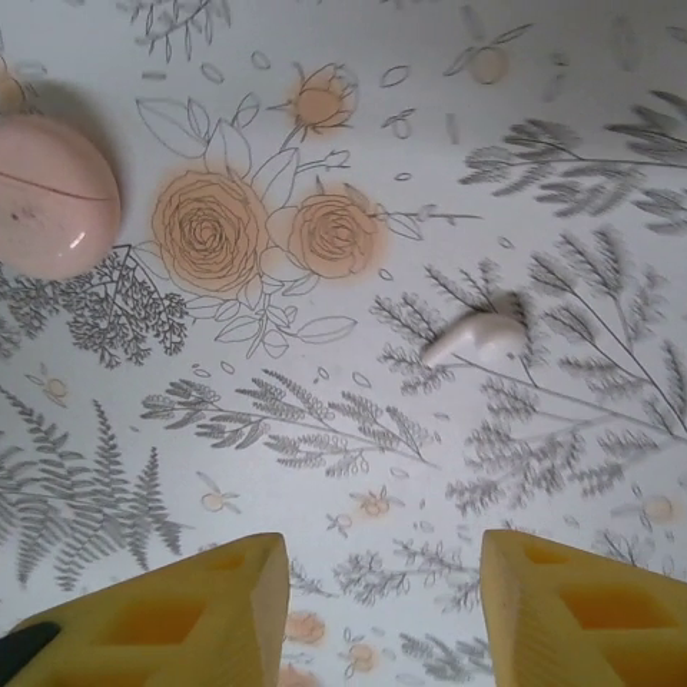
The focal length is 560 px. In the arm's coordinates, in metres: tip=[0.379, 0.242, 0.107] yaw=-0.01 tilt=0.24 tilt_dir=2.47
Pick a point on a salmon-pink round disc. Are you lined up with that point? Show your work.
Salmon-pink round disc: pixel (42, 195)
Going straight down, the gripper lands at: (434, 370)
Error right in the image ~ -0.115 m
Error up in the image ~ 0.058 m
Image right, in the arm's axes = (cos(yaw), sin(yaw)) = (cos(-0.01), sin(-0.01)) = (1.000, -0.010)
Image up, in the arm's axes = (-sin(yaw), cos(yaw)) = (0.010, 1.000)
Move = error right * image right + error up * image up = -0.115 * (1.000, -0.010) + 0.058 * (0.010, 1.000) = (-0.114, 0.059) m
Goal = tip + move = (0.379, 0.242) + (-0.114, 0.059) = (0.265, 0.301) m
Distance to move = sqrt((-0.114)**2 + 0.059**2) = 0.128 m
Lined up (within 0.02 m)? 0.128 >= 0.02, so no
